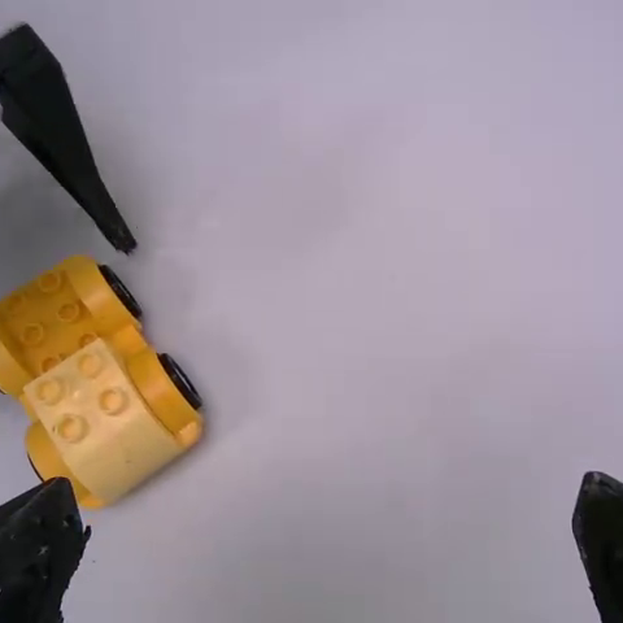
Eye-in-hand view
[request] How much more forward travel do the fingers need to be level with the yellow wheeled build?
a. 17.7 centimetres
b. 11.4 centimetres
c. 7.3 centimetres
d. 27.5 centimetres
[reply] c.
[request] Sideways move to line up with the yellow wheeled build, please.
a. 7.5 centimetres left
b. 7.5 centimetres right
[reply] a.
